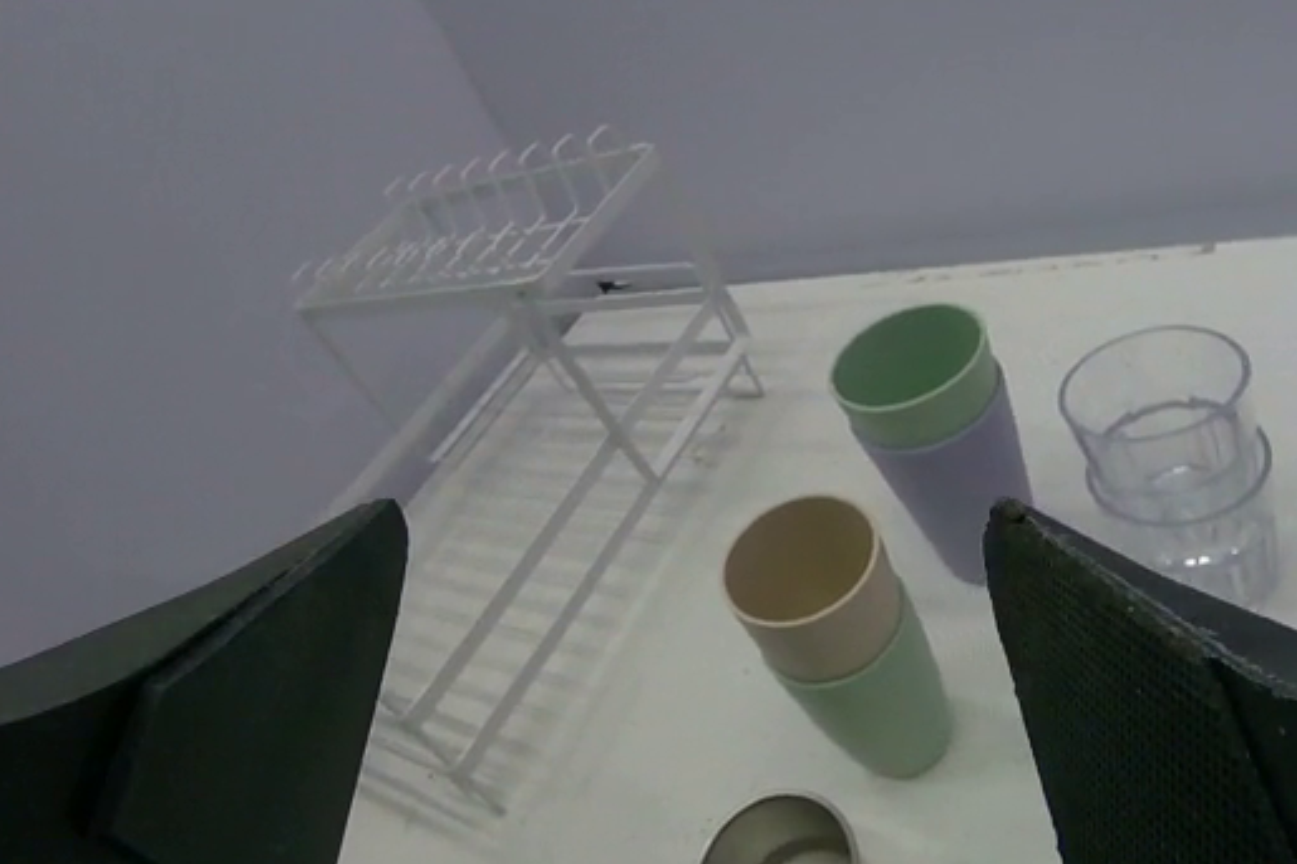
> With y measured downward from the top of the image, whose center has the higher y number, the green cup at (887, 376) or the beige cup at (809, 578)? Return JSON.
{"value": "the beige cup"}
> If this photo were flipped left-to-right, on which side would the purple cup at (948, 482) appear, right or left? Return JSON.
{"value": "left"}
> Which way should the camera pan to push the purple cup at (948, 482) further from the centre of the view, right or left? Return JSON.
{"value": "left"}
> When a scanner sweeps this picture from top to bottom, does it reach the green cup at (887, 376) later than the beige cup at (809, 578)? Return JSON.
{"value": "no"}
